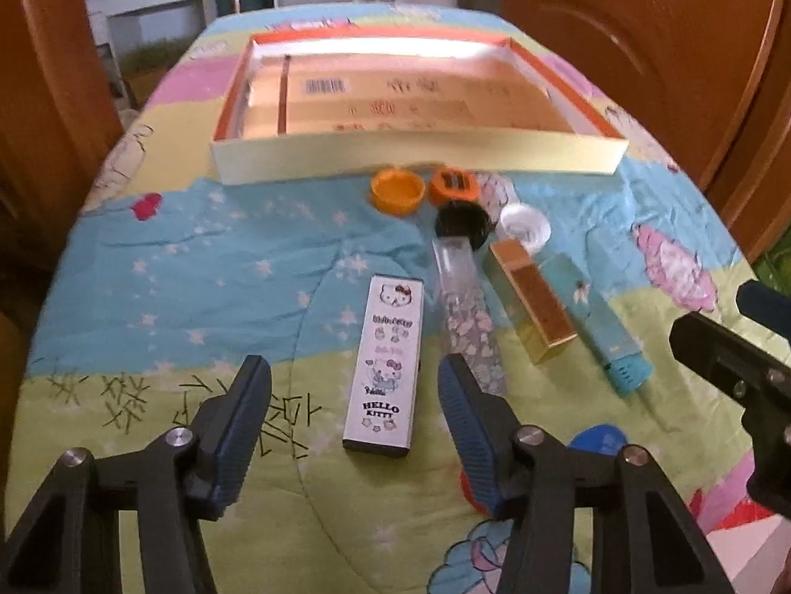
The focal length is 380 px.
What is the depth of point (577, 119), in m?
0.278
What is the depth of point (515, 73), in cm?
34.2
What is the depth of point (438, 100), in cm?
29.0
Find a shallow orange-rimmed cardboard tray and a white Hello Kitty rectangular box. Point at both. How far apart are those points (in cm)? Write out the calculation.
Shallow orange-rimmed cardboard tray: pixel (415, 156), depth ≈ 22.2 cm
White Hello Kitty rectangular box: pixel (385, 365), depth ≈ 14.3 cm
Gap in the image plane ≈ 10.9 cm
Depth gap = 22.2 - 14.3 = 7.9 cm
Straight-line distance = sqrt(gap in the image plane^2 + depth gap^2) = sqrt(10.9^2 + 7.9^2) = 13.5 cm
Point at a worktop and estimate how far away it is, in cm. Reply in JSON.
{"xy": [213, 277], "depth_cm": 17.8}
